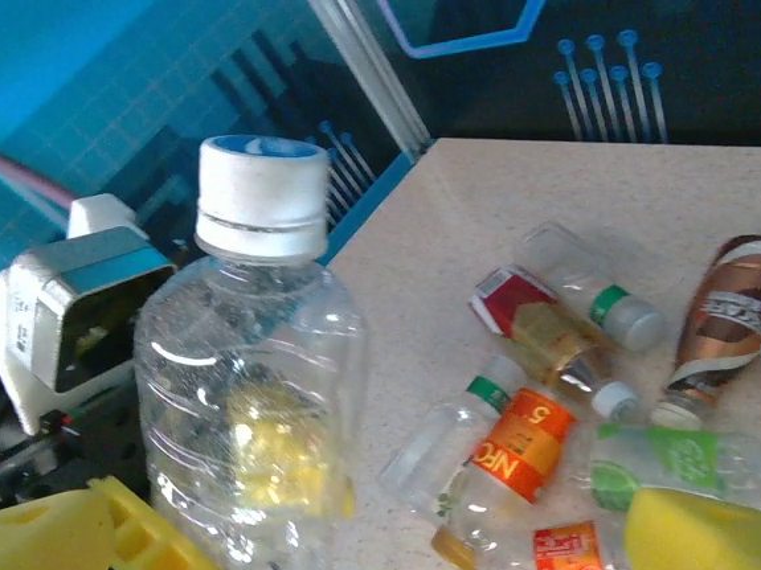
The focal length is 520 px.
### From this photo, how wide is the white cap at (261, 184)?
2.9cm

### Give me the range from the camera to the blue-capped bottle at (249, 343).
12.8cm

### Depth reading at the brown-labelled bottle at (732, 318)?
37.1cm

